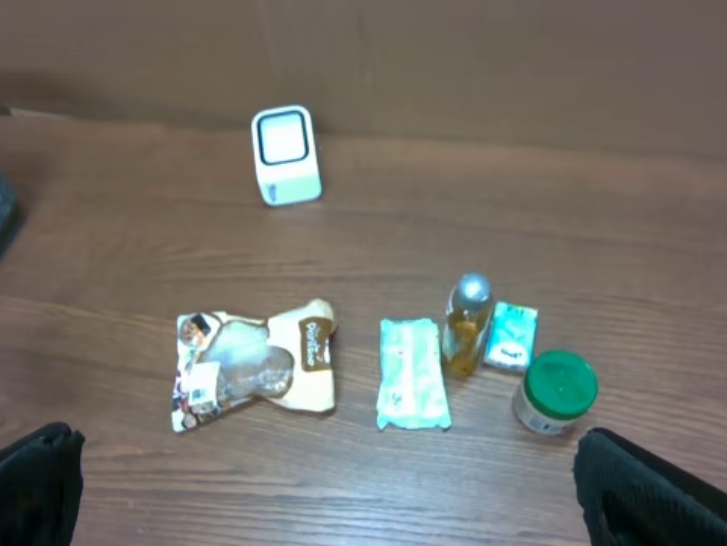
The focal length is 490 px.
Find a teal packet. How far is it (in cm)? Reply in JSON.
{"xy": [414, 408], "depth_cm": 54.5}
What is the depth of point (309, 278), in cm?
67.4
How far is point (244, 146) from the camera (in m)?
0.832
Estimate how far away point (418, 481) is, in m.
0.520
